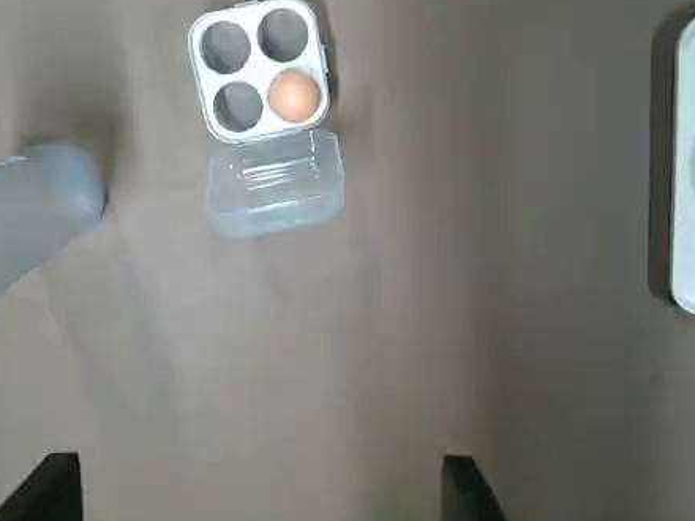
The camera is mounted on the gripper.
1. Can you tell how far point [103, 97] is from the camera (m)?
0.513 metres
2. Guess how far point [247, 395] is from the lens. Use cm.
60.1 centimetres
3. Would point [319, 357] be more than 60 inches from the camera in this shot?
no
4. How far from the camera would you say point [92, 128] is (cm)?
52.0 centimetres
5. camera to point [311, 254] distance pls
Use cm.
56.3 centimetres
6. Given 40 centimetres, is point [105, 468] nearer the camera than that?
no
